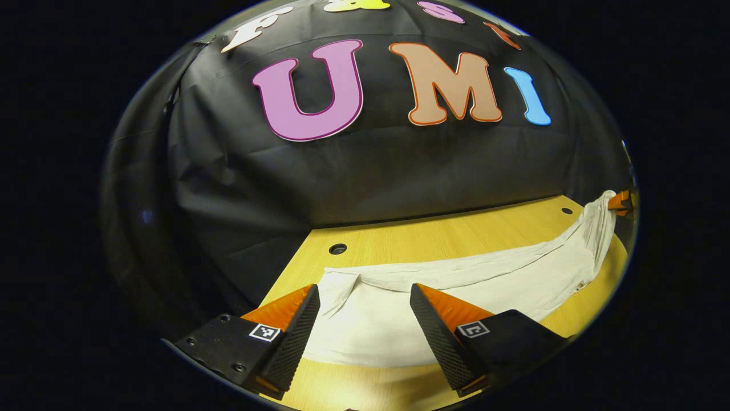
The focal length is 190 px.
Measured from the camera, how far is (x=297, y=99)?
36.4cm

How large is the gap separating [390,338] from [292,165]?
501mm

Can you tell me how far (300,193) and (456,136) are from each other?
1.586 feet

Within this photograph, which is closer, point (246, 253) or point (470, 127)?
point (470, 127)

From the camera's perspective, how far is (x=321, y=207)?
1.773 feet

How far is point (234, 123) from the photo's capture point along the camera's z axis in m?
0.384

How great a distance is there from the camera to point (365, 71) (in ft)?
1.075

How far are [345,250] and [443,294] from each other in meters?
0.396

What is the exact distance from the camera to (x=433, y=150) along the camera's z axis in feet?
1.464

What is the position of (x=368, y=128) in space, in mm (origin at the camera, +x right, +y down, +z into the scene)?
(9, -227, 415)

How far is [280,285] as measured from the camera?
0.374m

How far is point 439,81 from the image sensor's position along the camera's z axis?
0.337 meters

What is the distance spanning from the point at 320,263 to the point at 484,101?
2.315 feet

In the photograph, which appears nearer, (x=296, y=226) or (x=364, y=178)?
(x=364, y=178)

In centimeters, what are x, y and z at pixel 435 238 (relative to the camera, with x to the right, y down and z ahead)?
(19.1, 9.2, 46.1)

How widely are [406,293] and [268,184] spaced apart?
488 millimetres

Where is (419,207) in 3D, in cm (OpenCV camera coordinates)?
(16.8, -0.5, 54.1)

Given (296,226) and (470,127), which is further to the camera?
(296,226)

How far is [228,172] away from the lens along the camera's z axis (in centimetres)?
45.2

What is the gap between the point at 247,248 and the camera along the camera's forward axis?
54.1 centimetres

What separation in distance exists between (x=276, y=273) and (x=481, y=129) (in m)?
0.885
